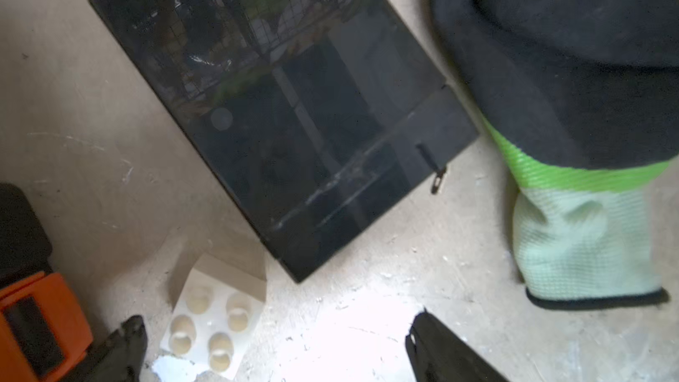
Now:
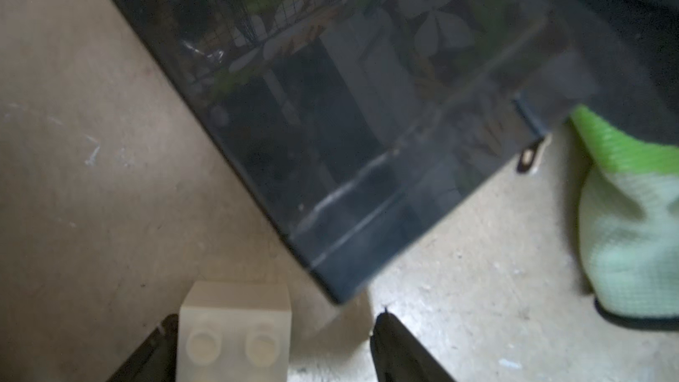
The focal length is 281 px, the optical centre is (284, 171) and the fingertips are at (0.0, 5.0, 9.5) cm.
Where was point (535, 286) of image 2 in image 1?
[478, 276]
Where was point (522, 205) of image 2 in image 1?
[467, 210]
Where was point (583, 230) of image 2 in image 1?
[515, 231]
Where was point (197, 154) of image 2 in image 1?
[205, 171]
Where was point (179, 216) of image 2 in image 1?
[193, 220]
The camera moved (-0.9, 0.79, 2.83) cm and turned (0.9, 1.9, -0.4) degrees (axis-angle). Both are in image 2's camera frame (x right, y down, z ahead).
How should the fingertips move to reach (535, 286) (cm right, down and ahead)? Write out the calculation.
In image 1: (478, 276)
Lens distortion: small
Corrected for the turn = (478, 276) rotated by (-0.9, -1.9, 0.4) degrees = (465, 280)
Disparity in x = 465 - 535 = -70 px
Pixels from centre = 465 - 284 = 181 px
Depth = (focal length * move right - pixels from centre * move ahead) / disparity = (281 * (-0.9) - 181 * 2.83) / (-70) = (-252.9 - 512.23) / (-70) = -765.13 / (-70) = 10.9 cm
Right of the camera: about 9.7 cm
Down from the camera: about 4.2 cm
Offset = (right, down, depth) - fingertips = (9.7, 4.2, 10.9) - (0.0, 5.0, 9.5) = (9.7, -0.8, 1.4) cm
Between the fingers? no
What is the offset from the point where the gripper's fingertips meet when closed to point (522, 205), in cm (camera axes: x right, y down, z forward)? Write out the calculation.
In image 1: (467, 210)
Lens distortion: small
Corrected for the turn = (467, 210) rotated by (-0.9, -1.9, 0.4) degrees = (454, 215)
Disparity in x = 454 - 522 = -68 px
Pixels from centre = 454 - 284 = 170 px
Depth = (focal length * move right - pixels from centre * move ahead) / disparity = (281 * (-0.9) - 170 * 2.83) / (-68) = (-252.9 - 481.1) / (-68) = -734 / (-68) = 10.8 cm
Right of the camera = (x - centre x) * depth / focal length = (522 - 284) * 10.8 / 281 = 9.1 cm
Down from the camera = (y - centre y) * depth / focal length = (205 - 171) * 10.8 / 281 = 1.3 cm
Offset = (right, down, depth) - fingertips = (9.1, 1.3, 10.8) - (0.0, 5.0, 9.5) = (9.1, -3.7, 1.3) cm
Between the fingers? no
